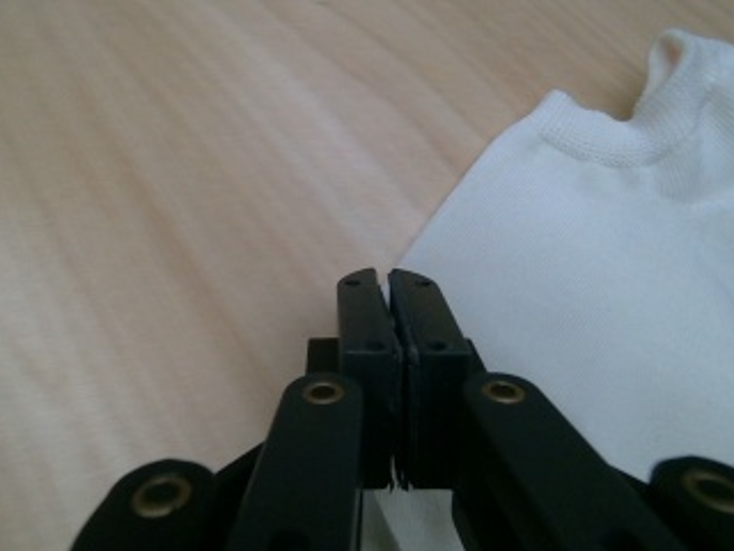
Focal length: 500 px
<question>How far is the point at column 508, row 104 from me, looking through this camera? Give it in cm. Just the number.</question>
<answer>14.4</answer>
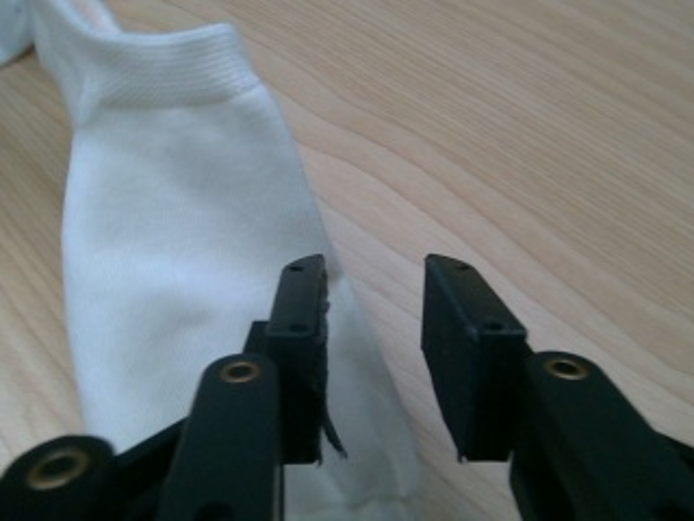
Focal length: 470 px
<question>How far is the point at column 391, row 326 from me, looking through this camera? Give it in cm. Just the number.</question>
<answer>13.1</answer>
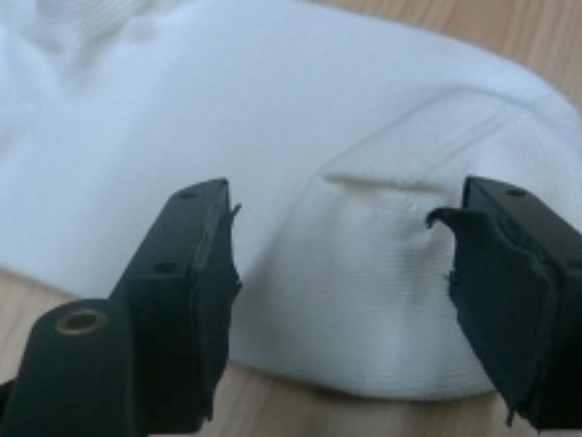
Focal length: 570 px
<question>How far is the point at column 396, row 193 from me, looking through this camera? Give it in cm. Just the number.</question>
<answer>10.2</answer>
